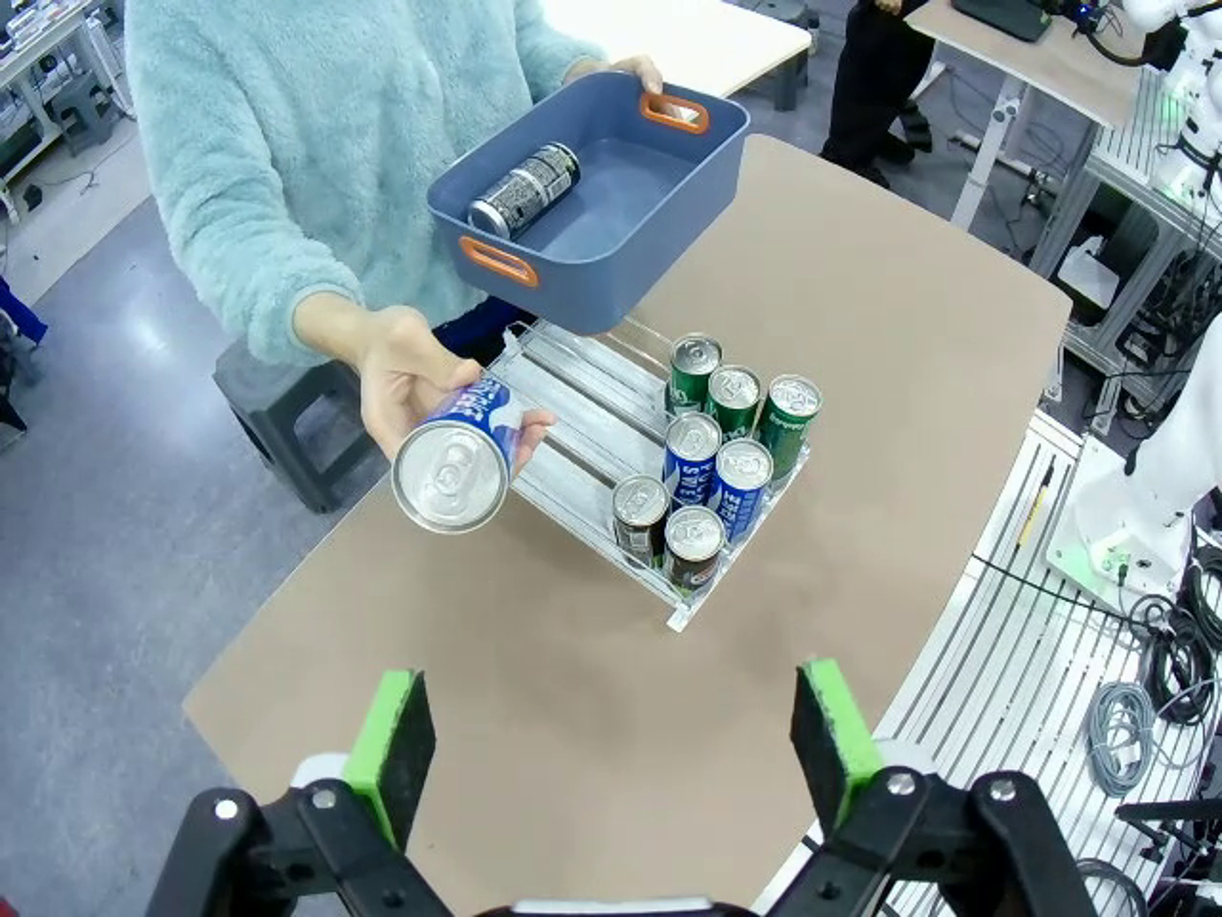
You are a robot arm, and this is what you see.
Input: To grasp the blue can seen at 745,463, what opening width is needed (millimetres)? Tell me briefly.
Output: I'd put it at 44 mm.
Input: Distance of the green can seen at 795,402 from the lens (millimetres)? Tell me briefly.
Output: Roughly 625 mm.
